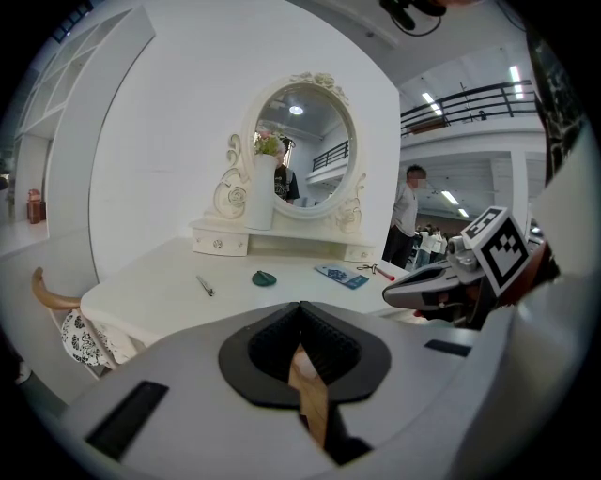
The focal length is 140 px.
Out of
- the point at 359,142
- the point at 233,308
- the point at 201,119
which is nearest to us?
the point at 233,308

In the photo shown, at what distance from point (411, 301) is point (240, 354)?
0.624 feet

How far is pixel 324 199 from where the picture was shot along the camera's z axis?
606mm

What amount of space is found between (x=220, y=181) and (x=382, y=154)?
31.90 inches

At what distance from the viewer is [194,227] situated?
0.355 metres

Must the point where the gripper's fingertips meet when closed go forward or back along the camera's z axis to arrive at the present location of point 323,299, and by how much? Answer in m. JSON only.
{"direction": "forward", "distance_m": 0.168}

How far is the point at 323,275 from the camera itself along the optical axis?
15.64 inches

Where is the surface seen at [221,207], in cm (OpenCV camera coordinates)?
(-27.2, -10.4, 45.9)

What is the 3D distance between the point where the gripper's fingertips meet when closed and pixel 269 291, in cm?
18.9

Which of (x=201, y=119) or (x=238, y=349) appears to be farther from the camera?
(x=201, y=119)

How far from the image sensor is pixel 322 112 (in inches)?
19.96

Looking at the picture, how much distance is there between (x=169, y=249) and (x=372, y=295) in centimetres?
58.4

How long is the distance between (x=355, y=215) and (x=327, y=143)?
0.353 metres

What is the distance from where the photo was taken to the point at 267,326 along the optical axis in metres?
0.071

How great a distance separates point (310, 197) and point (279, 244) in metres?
0.236

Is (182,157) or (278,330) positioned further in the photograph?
(182,157)

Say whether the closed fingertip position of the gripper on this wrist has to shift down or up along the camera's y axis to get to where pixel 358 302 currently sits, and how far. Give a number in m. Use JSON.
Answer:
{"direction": "down", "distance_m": 0.091}

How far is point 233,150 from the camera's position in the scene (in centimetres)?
42.8

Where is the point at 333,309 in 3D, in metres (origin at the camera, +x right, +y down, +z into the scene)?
(0.025, 0.052, 0.092)

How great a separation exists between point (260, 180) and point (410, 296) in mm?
448

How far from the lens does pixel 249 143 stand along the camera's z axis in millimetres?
428

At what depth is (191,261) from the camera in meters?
0.317

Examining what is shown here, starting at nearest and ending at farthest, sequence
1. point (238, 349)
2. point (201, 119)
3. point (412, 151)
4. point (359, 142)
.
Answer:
point (238, 349) → point (201, 119) → point (359, 142) → point (412, 151)

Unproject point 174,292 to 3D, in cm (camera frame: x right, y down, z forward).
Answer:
(-22.1, 9.9, 19.5)

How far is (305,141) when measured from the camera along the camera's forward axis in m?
0.523

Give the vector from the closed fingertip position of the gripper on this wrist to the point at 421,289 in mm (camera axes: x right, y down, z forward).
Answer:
(137, 9, 21)

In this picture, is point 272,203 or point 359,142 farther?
point 359,142
